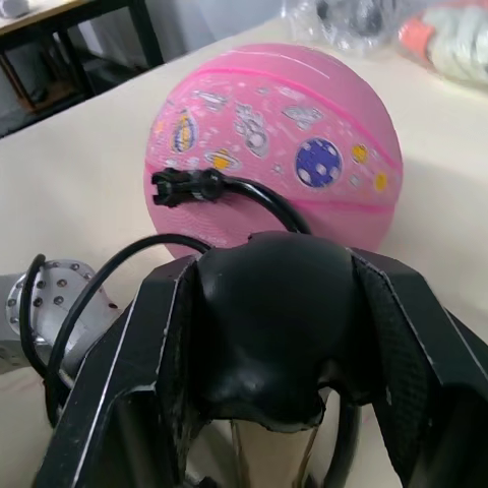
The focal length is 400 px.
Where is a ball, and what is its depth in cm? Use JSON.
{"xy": [278, 116], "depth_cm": 21.4}
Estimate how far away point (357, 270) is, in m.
0.083
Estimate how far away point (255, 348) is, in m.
0.070
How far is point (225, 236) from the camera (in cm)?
22.3
